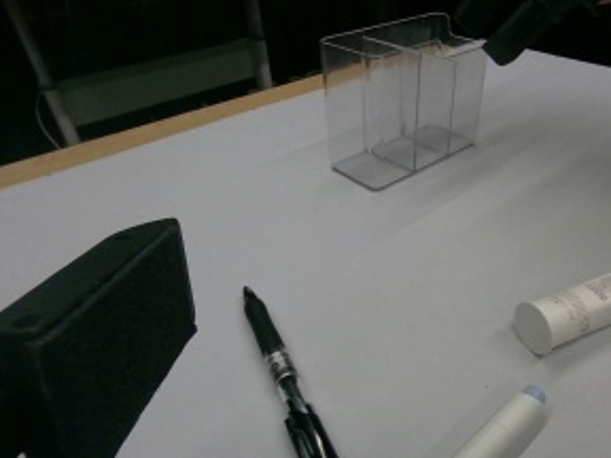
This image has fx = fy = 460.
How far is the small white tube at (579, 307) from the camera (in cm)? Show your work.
Real span ≈ 2.1 cm
Opposite edges: (574, 290), (588, 332)
Apparent span = √((588 − 574)² + (332 − 290)²) = 44 px
Distance from the camera = focal length × real span ÷ apparent span = 460 × 2.1 ÷ 44 = 22.0 cm
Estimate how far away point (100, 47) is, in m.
1.531
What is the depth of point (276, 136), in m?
0.457
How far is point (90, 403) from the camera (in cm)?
6.0
